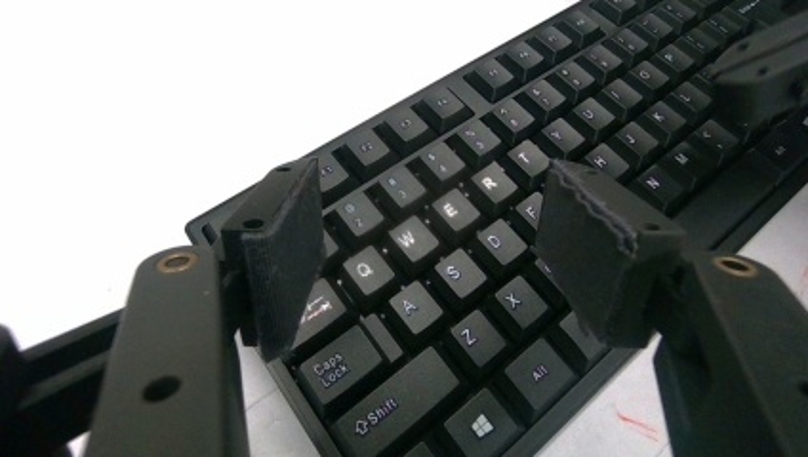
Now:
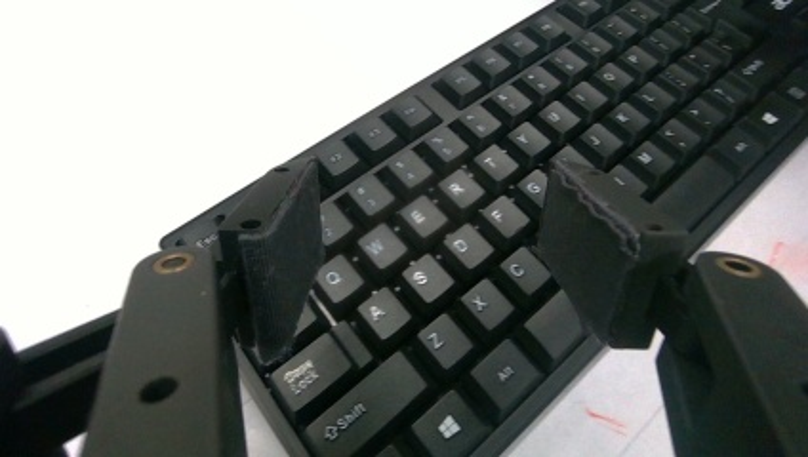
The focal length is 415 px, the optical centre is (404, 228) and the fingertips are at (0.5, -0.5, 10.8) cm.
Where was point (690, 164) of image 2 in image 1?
[727, 167]
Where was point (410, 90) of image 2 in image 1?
[442, 81]
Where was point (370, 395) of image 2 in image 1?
[401, 390]
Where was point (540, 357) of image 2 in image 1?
[574, 357]
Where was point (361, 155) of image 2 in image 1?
[391, 145]
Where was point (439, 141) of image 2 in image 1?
[472, 134]
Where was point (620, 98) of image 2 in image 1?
[656, 96]
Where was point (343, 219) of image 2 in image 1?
[374, 210]
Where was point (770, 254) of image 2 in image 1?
out of view
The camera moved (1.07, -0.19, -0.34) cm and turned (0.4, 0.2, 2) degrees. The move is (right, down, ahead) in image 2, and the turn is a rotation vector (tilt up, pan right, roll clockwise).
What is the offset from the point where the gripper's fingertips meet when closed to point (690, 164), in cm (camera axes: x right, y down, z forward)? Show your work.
Match in image 1: (727, 167)
Lens distortion: small
Without the rotation = (727, 167) rotated by (-0.4, -0.2, -2) degrees = (722, 159)
Disparity in x = 722 - 690 = 32 px
Pixels from centre = 722 - 404 = 318 px
Depth = (focal length × move right - pixels from centre × move ahead) / disparity = (415 × 1.07 - 318 × (-0.34)) / 32 = (444.05 - (-108.12)) / 32 = 552.17 / 32 = 17.3 cm
Right of the camera ≈ 12.1 cm
Down from the camera ≈ -2.7 cm
From the fingertips = (right, down, depth) - fingertips = (12.1, -2.7, 17.3) - (0.5, -0.5, 10.8) = (11.6, -2.2, 6.5) cm
Would closing now pinch that exact spot? no
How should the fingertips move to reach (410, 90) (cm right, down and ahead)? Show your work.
Match in image 1: (442, 81)
Lens distortion: small
Without the rotation = (442, 81) rotated by (-0.4, -0.2, -2) degrees = (435, 83)
Disparity in x = 435 - 410 = 25 px
Pixels from centre = 435 - 404 = 31 px
Depth = (focal length × move right - pixels from centre × move ahead) / disparity = (415 × 1.07 - 31 × (-0.34)) / 25 = (444.05 - (-10.54)) / 25 = 454.59 / 25 = 18.2 cm
Right of the camera = (x - centre x) × depth / focal length = (410 - 404) × 18.2 / 415 = 0.3 cm
Down from the camera = (y - centre y) × depth / focal length = (90 - 228) × 18.2 / 415 = -6.1 cm
From the fingertips = (right, down, depth) - fingertips = (0.3, -6.1, 18.2) - (0.5, -0.5, 10.8) = (-0.2, -5.6, 7.4) cm
Would closing now pinch that exact spot? no
